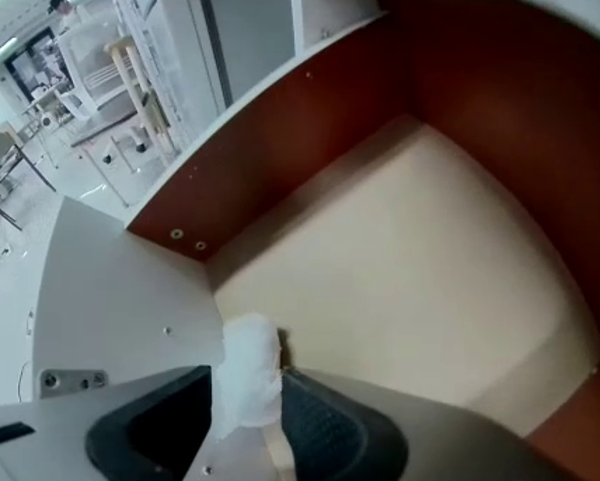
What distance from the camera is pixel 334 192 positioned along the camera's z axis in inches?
7.21

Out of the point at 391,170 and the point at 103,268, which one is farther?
the point at 391,170

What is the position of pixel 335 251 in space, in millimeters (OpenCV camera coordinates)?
(27, 8, 166)

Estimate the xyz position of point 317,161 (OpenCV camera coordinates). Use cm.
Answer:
(1.7, -6.8, 18.6)

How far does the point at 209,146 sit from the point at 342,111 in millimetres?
107

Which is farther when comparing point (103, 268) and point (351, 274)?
point (351, 274)

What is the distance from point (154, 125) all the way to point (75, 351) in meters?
0.987

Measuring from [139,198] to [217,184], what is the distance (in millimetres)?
1138

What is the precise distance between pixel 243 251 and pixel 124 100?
1118 mm

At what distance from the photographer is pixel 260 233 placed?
0.621 ft

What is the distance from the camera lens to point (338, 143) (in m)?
0.183

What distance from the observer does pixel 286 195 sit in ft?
0.635

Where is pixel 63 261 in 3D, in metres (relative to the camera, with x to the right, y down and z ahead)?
(-0.131, 0.008, 0.073)

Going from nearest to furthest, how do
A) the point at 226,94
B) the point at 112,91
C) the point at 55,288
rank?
1. the point at 55,288
2. the point at 226,94
3. the point at 112,91

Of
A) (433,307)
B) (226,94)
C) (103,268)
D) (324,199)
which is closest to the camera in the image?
(103,268)

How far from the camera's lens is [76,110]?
817mm

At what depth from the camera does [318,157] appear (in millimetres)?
183

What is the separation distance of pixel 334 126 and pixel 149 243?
0.181 metres

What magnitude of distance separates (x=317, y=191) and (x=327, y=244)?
0.161ft

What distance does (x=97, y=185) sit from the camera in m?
1.020

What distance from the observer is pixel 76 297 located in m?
0.072

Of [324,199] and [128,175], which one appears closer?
[324,199]

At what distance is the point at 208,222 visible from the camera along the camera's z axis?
0.170 meters
